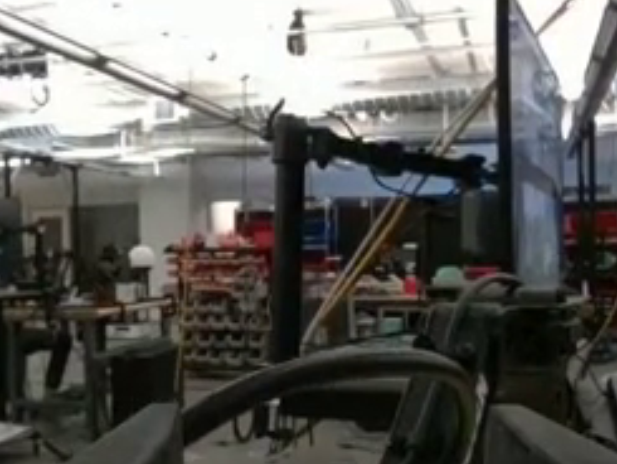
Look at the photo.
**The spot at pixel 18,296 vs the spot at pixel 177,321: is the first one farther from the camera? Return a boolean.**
false

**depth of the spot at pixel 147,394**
455 centimetres

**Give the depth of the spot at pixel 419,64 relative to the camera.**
541 centimetres

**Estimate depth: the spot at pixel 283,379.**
29 centimetres

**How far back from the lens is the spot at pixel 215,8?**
516 centimetres

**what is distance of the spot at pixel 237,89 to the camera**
554 centimetres

